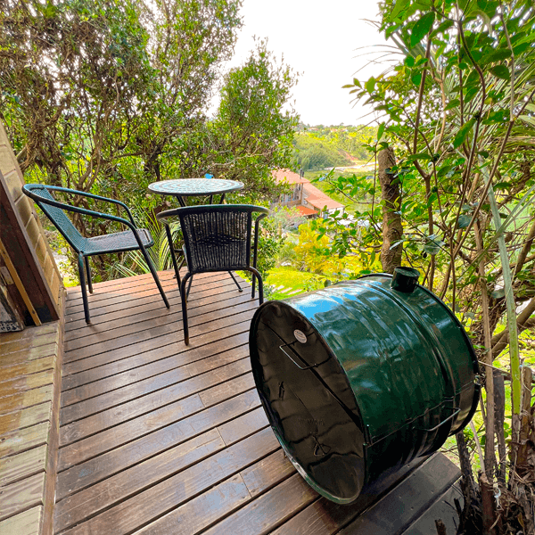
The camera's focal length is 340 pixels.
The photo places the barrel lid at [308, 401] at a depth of 979 mm.
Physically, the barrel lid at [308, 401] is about 614 mm in length.
